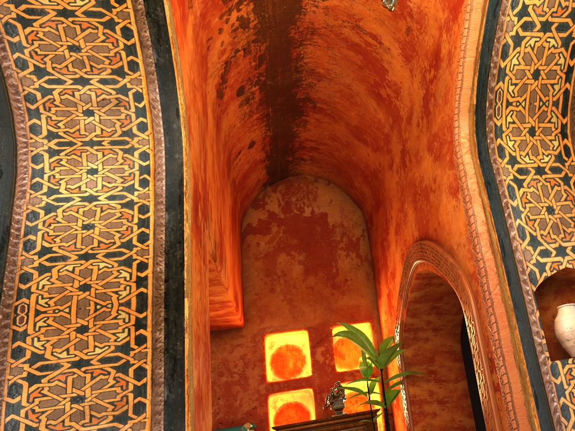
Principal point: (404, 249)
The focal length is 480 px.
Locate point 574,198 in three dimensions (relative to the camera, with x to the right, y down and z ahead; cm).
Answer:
(138, -41, 385)

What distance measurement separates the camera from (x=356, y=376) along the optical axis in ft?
23.9

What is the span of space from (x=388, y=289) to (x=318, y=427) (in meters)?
2.06

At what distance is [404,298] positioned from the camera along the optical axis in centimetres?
596

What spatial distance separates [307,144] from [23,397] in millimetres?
5341

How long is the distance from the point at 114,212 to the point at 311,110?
3.93m

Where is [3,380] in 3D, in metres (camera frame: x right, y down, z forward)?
(-2.17, 0.71, 2.61)

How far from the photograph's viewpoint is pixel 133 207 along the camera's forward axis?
3075 mm

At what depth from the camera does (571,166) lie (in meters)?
3.96

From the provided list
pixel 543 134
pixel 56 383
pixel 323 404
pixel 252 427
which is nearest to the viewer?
pixel 56 383

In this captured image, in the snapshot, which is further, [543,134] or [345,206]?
[345,206]

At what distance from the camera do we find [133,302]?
2.88 m

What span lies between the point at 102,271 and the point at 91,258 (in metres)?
0.11

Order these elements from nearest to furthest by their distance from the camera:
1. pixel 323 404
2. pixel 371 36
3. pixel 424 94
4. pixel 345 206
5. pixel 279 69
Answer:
pixel 424 94, pixel 371 36, pixel 279 69, pixel 323 404, pixel 345 206

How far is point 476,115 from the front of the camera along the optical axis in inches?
150

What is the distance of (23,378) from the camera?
263 centimetres

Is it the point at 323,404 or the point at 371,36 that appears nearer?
the point at 371,36

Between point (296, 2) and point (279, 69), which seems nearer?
point (296, 2)

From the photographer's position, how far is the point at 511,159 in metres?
3.85

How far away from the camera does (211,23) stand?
4.15m

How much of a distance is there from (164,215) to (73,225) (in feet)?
1.69

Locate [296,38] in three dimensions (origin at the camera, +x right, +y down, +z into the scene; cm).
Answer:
(-121, -233, 526)

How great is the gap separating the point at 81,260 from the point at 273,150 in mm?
4462
